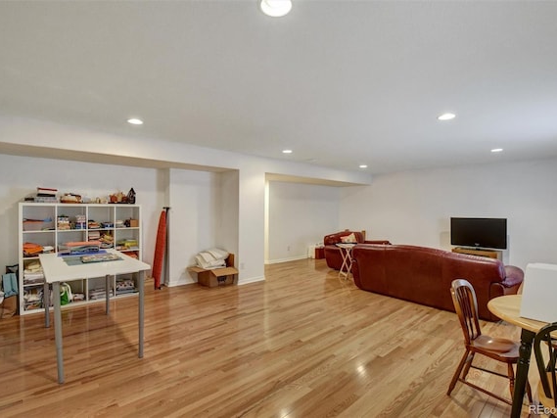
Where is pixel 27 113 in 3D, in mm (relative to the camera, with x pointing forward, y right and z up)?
(2918, -2554, 977)

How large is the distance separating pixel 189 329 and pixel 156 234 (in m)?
2.25

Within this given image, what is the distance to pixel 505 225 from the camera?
223 inches

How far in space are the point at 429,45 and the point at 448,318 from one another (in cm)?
322

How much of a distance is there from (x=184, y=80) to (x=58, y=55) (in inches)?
30.7

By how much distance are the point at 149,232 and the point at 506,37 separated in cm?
498

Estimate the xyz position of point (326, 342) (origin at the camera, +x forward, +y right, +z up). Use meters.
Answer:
(2.92, 0.49, -1.36)

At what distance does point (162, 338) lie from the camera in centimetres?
298

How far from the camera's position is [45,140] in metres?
3.19

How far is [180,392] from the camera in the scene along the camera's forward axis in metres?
2.12

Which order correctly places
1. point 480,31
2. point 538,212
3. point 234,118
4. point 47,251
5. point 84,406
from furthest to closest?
point 538,212
point 47,251
point 234,118
point 84,406
point 480,31

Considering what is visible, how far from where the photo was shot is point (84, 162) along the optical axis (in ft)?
13.9

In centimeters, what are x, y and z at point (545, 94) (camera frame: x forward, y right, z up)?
(241, 225, 96)

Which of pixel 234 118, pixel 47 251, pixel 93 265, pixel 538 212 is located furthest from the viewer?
pixel 538 212

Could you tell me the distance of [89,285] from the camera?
425 cm

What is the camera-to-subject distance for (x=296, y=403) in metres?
2.00

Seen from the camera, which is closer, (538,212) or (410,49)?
(410,49)

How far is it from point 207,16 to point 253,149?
3.09m

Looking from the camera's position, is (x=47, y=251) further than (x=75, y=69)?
Yes

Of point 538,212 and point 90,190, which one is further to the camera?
point 538,212

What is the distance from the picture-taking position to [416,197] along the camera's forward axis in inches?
279

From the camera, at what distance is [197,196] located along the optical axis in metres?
5.21

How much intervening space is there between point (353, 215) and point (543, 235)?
407 centimetres
